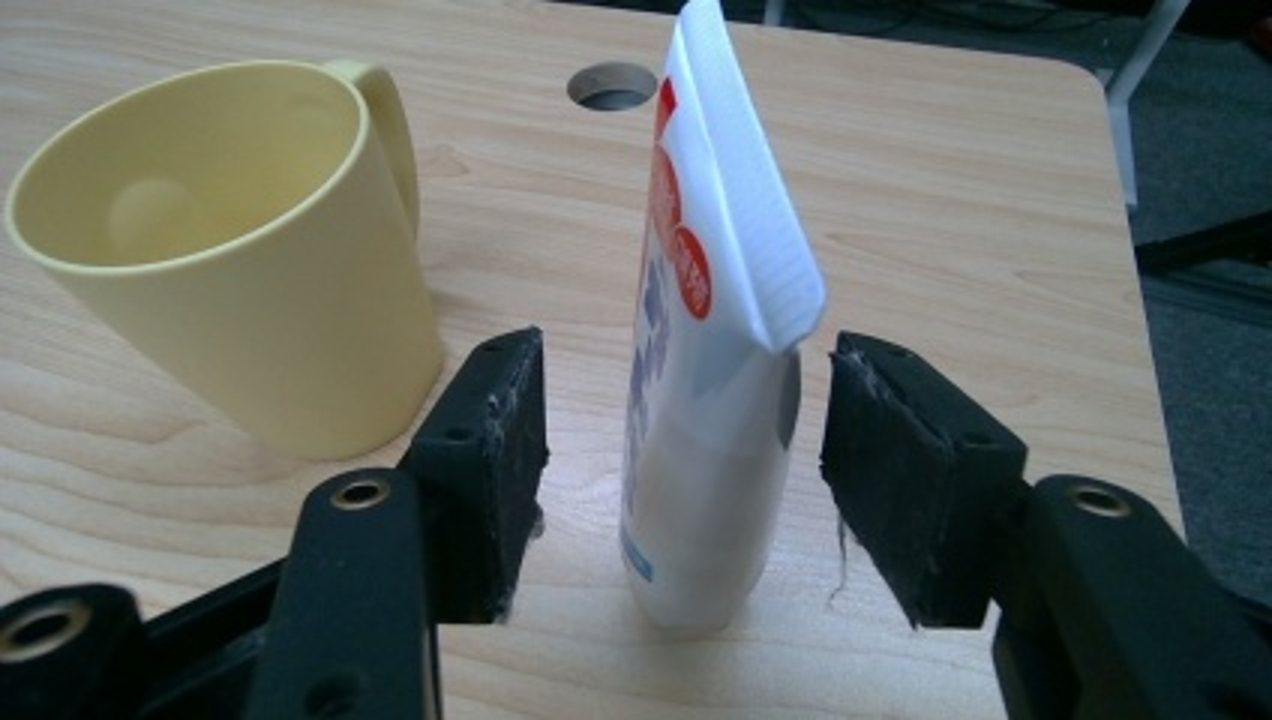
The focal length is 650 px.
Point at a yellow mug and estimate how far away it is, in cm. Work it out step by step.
Pixel: (214, 208)
Endpoints: (193, 73), (244, 426)
Span in the image = √((244 − 193)² + (426 − 73)²) = 357 px
True span ≈ 10.4 cm
Distance = focal length × true span / span in the image = 650 × 10.4 / 357 = 18.9 cm
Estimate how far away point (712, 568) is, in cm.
13.1
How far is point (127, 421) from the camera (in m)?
0.237
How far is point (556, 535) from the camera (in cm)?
20.4
